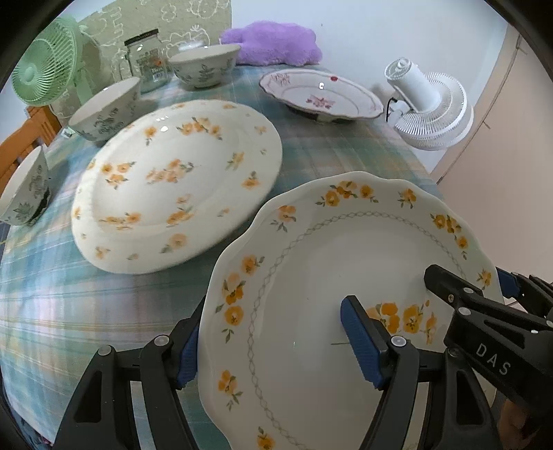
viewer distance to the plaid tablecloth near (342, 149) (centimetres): 21
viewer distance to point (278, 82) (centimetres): 25
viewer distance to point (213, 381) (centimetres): 7
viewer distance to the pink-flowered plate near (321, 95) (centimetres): 27
